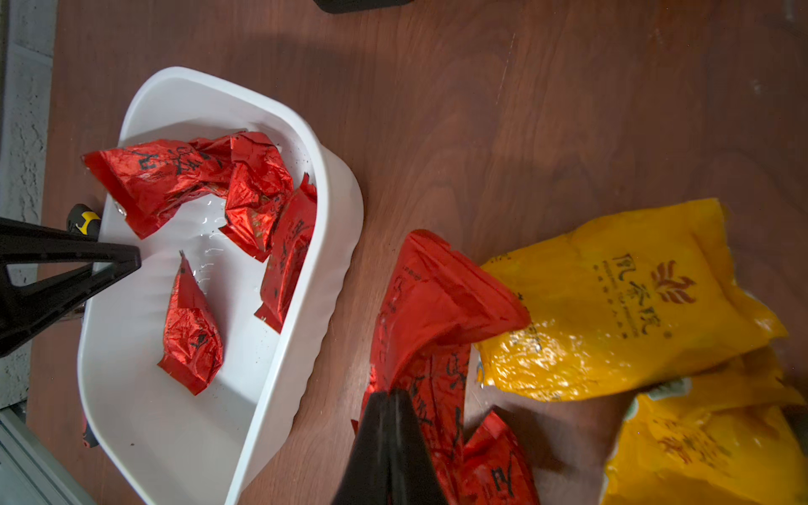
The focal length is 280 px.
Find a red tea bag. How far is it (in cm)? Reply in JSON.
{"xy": [192, 339], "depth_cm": 22.9}
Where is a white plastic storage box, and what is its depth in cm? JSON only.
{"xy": [189, 446], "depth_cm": 21.3}
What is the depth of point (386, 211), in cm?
18.5
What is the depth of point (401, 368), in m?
0.085
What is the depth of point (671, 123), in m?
0.133
